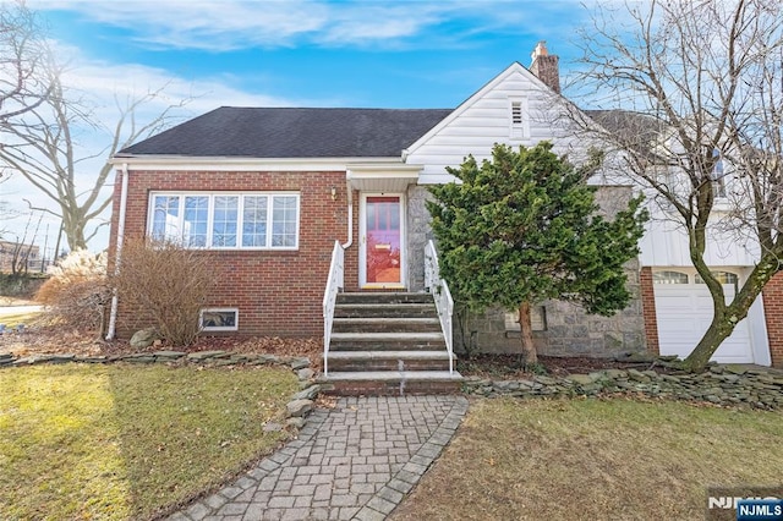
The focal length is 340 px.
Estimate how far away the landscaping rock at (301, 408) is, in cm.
401.6
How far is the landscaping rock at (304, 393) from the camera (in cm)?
442.6
